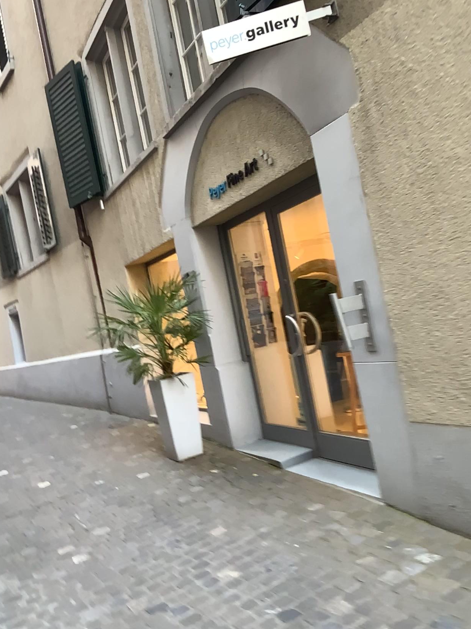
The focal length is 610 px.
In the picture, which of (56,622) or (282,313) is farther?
(282,313)

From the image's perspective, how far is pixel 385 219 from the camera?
122 inches

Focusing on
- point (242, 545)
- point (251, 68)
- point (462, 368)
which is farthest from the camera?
point (251, 68)

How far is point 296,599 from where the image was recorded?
2677 mm

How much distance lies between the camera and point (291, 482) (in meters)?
4.20

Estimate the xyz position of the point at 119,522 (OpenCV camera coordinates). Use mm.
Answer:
(-746, 1340, 3987)

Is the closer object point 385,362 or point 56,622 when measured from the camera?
point 56,622

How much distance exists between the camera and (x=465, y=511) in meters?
2.93

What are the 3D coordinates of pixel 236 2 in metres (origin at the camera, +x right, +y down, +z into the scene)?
(0.01, -1.86, 3.63)

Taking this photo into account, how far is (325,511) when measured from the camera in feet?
11.7

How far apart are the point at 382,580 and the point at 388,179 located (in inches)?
73.4

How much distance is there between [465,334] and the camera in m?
2.77

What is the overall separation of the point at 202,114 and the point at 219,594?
346 cm

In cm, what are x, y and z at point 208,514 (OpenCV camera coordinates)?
(-17, 125, 388)

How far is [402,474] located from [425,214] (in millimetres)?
1414

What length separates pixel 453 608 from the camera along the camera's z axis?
241 cm

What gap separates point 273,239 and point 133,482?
2.17 meters

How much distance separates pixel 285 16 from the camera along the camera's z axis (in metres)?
3.13

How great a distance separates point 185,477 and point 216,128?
2721 mm

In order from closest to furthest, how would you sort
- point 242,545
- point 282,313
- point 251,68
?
point 242,545 → point 251,68 → point 282,313

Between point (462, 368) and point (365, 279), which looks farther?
point (365, 279)

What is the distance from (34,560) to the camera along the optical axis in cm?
363

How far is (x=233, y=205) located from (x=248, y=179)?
0.26m
